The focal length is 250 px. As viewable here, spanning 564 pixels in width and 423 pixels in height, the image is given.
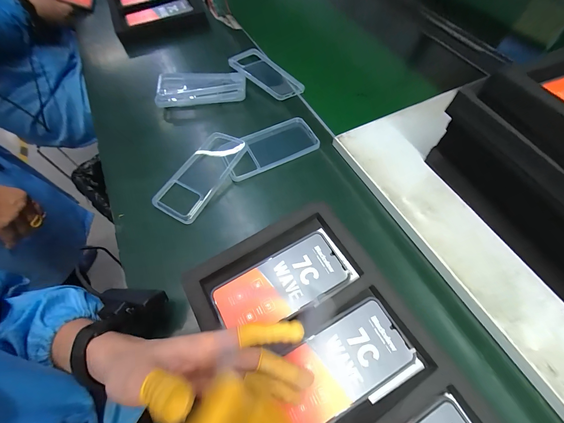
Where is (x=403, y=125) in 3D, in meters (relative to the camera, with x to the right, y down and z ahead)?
(0.210, -0.147, 0.434)

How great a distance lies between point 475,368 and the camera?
0.912 feet

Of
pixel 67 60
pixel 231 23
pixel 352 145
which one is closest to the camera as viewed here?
pixel 352 145

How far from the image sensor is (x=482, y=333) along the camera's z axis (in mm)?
295

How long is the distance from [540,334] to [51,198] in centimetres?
91.9

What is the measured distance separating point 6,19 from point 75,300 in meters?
0.75

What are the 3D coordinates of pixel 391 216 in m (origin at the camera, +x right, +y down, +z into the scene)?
(0.159, 0.008, 0.366)

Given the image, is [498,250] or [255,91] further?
[255,91]

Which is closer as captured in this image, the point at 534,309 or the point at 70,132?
the point at 534,309

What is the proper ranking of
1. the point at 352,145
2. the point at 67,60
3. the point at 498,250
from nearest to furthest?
the point at 498,250
the point at 352,145
the point at 67,60

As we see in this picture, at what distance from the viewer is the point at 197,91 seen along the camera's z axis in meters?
0.48

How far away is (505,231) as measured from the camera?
422 mm

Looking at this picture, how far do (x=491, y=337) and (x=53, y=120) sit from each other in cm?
112.5

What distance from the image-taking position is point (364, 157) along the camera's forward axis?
0.41 metres

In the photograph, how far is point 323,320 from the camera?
0.30 meters

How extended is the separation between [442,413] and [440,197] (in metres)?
0.26

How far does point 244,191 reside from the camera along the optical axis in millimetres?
413

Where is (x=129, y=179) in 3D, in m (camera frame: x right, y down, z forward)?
(-0.257, -0.055, 0.426)

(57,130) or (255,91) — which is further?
(57,130)

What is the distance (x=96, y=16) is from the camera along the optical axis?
0.73 m

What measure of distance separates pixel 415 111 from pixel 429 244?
24.8 centimetres

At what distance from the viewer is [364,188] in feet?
1.28

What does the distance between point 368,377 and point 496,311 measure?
17.3cm
